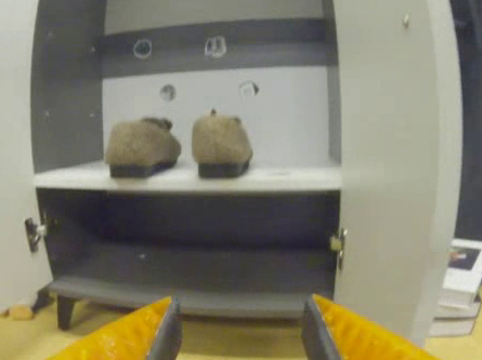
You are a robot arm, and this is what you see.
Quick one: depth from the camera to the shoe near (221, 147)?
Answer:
Around 16.0 in.
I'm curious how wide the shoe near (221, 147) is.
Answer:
It measures about 2.7 in.
